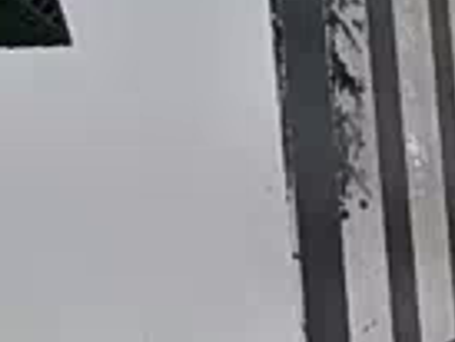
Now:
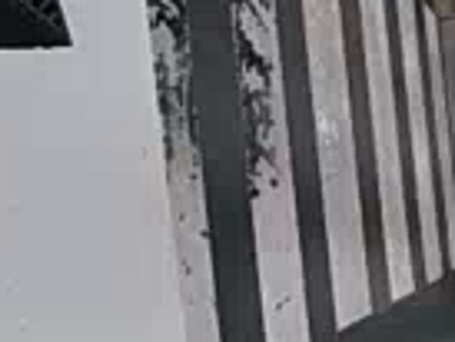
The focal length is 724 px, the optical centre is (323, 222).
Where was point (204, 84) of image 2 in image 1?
[296, 105]
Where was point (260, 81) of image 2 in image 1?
[352, 102]
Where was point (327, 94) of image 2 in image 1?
[416, 115]
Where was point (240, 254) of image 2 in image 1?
[329, 276]
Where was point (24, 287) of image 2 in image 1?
[157, 335]
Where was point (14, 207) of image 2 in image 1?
[149, 254]
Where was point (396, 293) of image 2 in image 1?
out of view
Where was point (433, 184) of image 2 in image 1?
out of view
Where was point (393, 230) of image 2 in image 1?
out of view
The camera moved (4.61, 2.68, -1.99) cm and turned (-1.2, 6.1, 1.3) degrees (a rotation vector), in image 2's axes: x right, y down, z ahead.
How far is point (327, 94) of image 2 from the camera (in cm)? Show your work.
In image 1: (416, 115)
Lens distortion: small
With the camera's turn undone = (416, 115) rotated by (1.2, -6.1, -1.3) degrees = (336, 99)
Parallax in x = 336 - 327 = 9 px, too small to triangulate
Depth by eye ≈ 347.9 cm
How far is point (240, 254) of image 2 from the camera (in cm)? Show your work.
In image 1: (329, 276)
Lens distortion: small
With the camera's turn undone = (329, 276) rotated by (1.2, -6.1, -1.3) degrees = (253, 262)
Parallax in x = 253 - 240 = 13 px
Pixels from centre = 253 - 323 = -70 px
Depth = (focal length * move right - pixels from centre * move ahead) / parallax = (724 * 4.61 - (-70) * (-1.99)) / 13 = (3337.64 - 139.3) / 13 = 3198.34 / 13 = 246.0 cm
